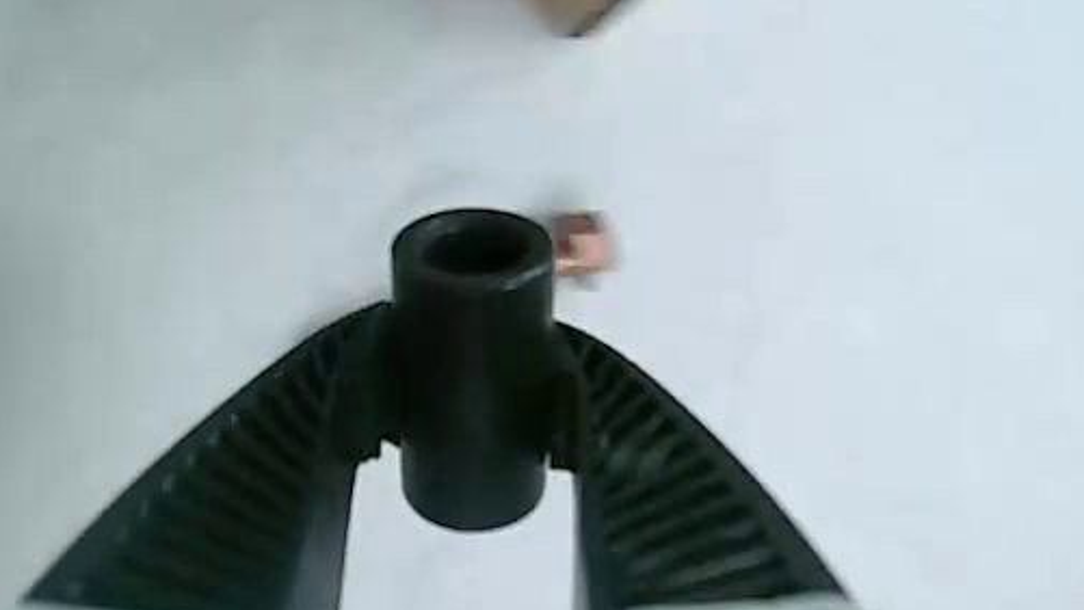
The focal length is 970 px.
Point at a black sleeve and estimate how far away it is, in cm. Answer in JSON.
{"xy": [472, 381], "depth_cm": 12.2}
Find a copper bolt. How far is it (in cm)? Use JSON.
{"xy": [578, 243], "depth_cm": 22.0}
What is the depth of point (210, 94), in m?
0.216
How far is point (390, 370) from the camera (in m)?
0.128
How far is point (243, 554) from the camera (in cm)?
8.9
